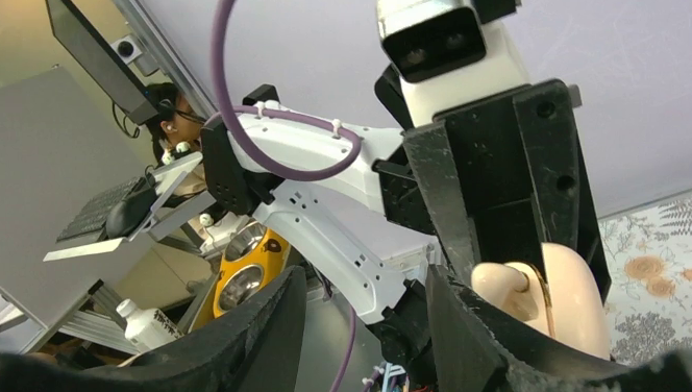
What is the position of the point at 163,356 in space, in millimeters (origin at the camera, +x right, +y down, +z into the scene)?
(-30, 27, 75)

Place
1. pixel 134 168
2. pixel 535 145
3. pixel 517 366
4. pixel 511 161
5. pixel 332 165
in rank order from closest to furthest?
pixel 517 366
pixel 535 145
pixel 511 161
pixel 332 165
pixel 134 168

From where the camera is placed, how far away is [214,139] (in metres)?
0.452

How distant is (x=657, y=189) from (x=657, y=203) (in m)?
0.099

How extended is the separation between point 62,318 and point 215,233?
106.2cm

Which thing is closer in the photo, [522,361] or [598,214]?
[522,361]

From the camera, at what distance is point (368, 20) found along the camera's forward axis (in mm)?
680

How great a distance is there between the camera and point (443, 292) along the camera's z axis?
11.5 cm

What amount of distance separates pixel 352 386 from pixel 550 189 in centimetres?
57.3

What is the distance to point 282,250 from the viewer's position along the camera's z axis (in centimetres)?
106.8

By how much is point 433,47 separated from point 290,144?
234 mm

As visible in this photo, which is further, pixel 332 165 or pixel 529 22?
pixel 529 22

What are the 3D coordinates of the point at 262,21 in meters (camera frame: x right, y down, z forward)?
(-0.129, -0.269, 0.716)

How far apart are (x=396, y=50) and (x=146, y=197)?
57.4 cm

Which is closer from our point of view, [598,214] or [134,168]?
[598,214]

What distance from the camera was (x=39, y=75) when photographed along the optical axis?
2274 millimetres

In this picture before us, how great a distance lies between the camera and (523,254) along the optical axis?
0.726 feet

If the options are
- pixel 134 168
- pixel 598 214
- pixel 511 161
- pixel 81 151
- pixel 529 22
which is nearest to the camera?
pixel 511 161

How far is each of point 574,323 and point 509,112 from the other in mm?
104

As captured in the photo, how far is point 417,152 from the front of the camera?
209 mm

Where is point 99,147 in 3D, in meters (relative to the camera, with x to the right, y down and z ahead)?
(-1.268, -0.247, 2.392)

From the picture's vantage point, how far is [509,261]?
0.735 ft

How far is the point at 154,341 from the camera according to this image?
0.830 metres
